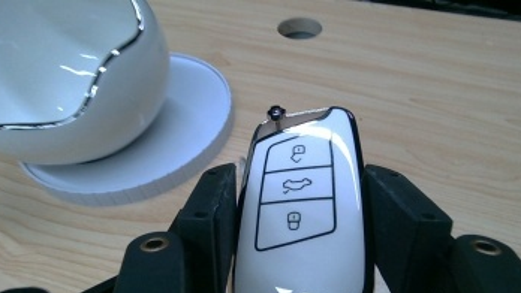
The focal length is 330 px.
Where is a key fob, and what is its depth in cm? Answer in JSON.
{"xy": [303, 263], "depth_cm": 8.9}
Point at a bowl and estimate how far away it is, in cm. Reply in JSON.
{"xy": [86, 115], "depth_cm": 17.5}
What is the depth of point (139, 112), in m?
0.201
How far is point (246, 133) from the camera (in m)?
0.260
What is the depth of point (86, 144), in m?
0.190
